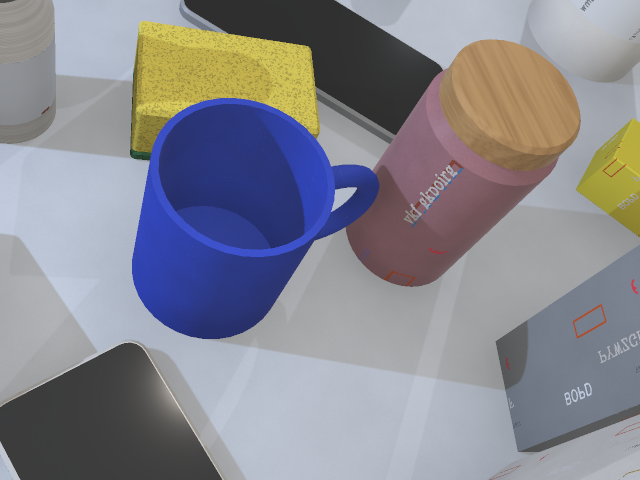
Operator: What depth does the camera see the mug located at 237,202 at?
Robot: ~34.3 cm
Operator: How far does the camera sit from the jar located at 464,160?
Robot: ~27.5 cm
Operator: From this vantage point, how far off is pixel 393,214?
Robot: ~32.0 cm
